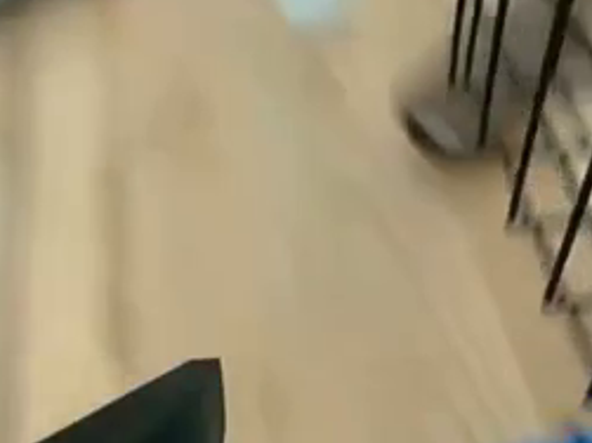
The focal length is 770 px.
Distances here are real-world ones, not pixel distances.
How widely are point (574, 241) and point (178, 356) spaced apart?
0.16 metres

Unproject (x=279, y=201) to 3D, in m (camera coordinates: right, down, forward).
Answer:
(-0.006, -0.009, 0.341)

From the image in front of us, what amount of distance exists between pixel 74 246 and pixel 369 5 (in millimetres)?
198

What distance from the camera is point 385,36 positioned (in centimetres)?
39.5

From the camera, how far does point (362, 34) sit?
15.75 inches

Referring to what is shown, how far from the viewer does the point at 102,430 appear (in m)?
0.08

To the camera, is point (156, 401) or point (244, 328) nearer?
point (156, 401)

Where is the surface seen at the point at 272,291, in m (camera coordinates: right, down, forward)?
(-0.009, 0.028, 0.310)

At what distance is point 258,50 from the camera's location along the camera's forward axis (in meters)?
0.41

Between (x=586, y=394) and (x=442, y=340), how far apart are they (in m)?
0.06

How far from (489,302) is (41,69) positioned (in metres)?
0.30

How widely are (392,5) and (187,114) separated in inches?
4.85

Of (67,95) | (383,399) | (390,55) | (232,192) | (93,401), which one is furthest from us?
(67,95)

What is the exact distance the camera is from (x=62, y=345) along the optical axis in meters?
0.32

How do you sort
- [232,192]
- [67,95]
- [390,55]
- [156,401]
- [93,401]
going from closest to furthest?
1. [156,401]
2. [93,401]
3. [232,192]
4. [390,55]
5. [67,95]

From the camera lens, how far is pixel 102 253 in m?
0.35

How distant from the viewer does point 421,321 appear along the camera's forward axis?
281 millimetres

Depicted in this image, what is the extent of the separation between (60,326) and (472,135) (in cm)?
18.9

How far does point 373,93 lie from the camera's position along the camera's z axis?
0.37m

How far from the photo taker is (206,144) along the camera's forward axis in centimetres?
37.8

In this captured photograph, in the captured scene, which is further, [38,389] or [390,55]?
[390,55]

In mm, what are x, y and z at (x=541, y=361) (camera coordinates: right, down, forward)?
(86, 49, 257)

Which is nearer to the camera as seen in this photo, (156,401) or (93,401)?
(156,401)
